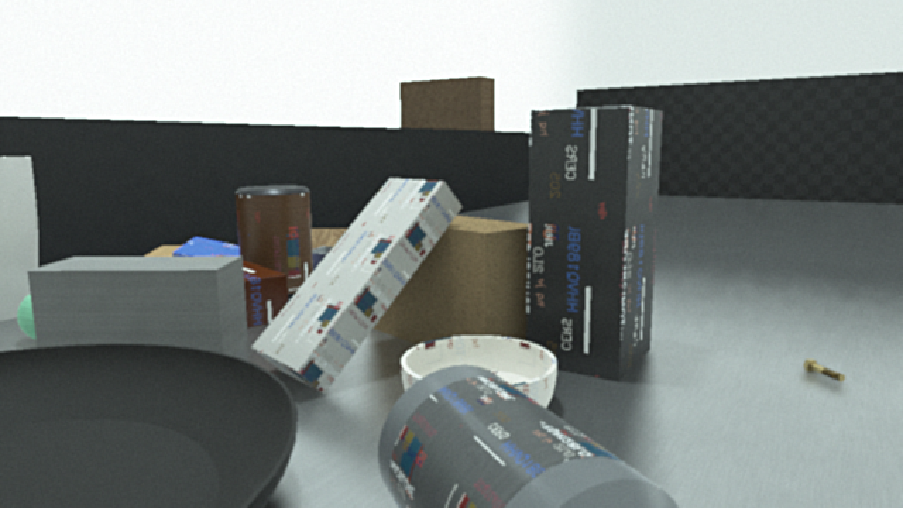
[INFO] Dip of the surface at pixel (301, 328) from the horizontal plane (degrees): 42 deg
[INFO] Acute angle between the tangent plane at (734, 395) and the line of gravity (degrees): 90 deg
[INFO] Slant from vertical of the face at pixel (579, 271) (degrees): 0 deg
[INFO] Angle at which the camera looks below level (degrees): 10 deg
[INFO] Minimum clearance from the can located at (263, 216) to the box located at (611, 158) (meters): 0.28 m
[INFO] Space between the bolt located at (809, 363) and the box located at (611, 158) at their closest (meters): 0.10 m
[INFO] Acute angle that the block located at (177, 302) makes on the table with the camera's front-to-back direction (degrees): 90 deg
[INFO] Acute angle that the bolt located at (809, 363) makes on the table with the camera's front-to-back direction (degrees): 16 deg
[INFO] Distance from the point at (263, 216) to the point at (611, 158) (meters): 0.36 m
